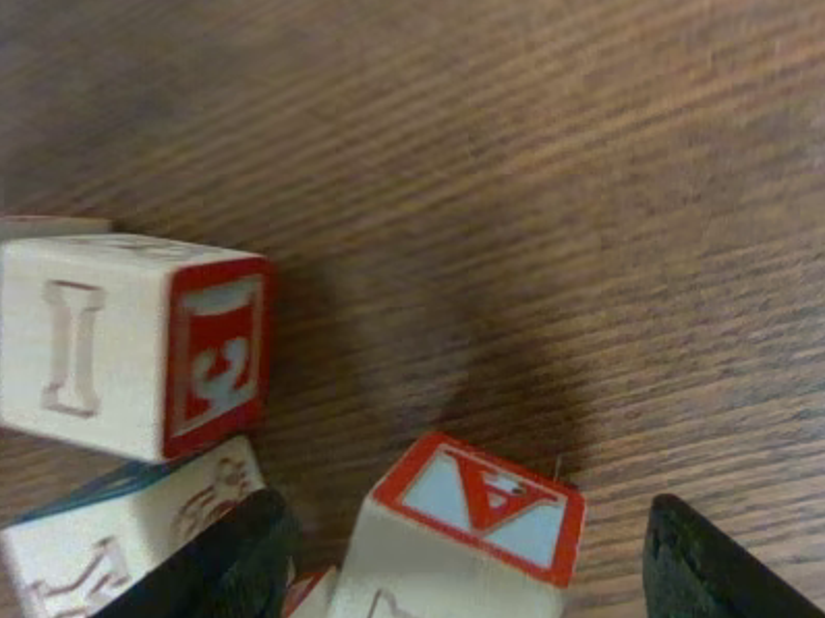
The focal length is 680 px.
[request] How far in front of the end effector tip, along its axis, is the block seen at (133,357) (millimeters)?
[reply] About 12 millimeters, forward only.
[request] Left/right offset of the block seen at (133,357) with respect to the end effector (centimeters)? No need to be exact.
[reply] 5 centimeters to the left or so.
